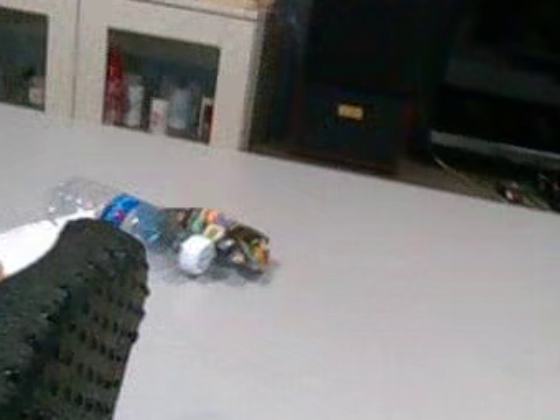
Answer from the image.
- the bottle located at <167, 226> observed depth: 22.1 inches
- point <302, 282> depth from viewpoint: 22.1 inches
- point <81, 402> / the bottle located at <167, 226> distance: 19.2 inches
- depth margin point <53, 55> over point <81, 402>: 50.3 inches
- measured depth of point <239, 58>: 50.8 inches
- camera-to-point <10, 369> distance: 2.5 inches
- point <33, 397> vs point <50, 213> nearer camera: point <33, 397>
